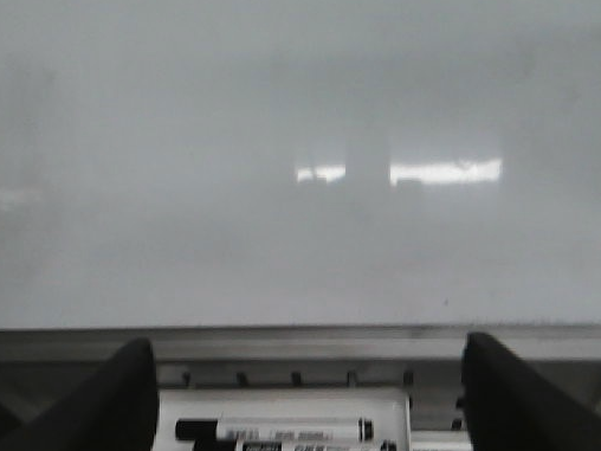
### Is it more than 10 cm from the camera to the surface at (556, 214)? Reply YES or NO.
YES

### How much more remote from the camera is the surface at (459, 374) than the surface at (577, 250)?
12.8 cm

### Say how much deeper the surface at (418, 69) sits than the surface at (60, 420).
18.5 cm

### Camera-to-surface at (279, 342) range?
29.7 cm

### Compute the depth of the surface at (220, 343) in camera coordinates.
30.1 cm

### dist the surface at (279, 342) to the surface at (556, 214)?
14.8 cm

